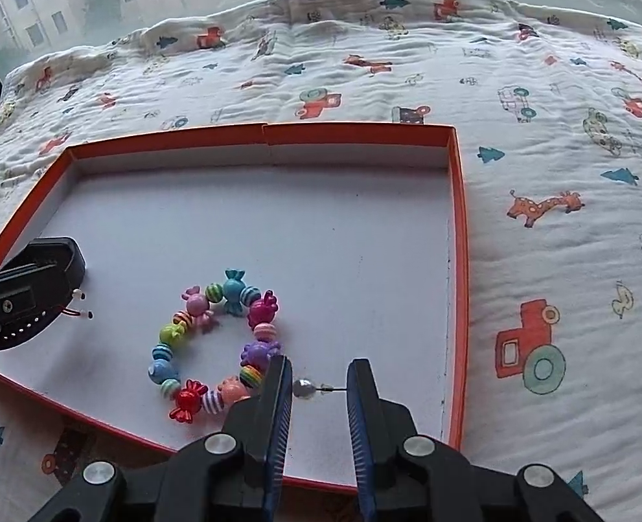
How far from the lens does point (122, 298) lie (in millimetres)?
205

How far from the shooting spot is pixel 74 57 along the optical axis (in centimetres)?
42.7

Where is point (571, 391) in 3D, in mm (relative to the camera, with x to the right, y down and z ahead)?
(107, 55, 138)

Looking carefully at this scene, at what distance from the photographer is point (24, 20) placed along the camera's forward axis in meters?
0.412

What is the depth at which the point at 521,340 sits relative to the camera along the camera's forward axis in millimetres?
158

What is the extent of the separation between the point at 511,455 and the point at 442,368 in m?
0.048

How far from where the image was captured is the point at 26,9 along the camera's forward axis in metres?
0.397

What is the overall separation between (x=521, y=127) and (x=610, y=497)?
0.784 ft

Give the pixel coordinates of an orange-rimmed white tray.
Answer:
(458, 266)

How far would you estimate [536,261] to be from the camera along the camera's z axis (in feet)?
0.596

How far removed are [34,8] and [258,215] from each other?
570 mm

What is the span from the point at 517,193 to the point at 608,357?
0.110 m

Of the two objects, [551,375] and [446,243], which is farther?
[446,243]

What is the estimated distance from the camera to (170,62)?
1.327 ft

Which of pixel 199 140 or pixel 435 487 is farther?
pixel 199 140

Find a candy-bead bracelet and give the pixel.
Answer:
(217,344)

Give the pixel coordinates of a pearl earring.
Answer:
(308, 388)

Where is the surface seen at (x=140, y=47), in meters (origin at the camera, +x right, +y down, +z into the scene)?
(-0.237, -0.282, 0.431)

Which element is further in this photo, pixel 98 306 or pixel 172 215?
pixel 172 215

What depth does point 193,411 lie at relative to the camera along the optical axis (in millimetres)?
151
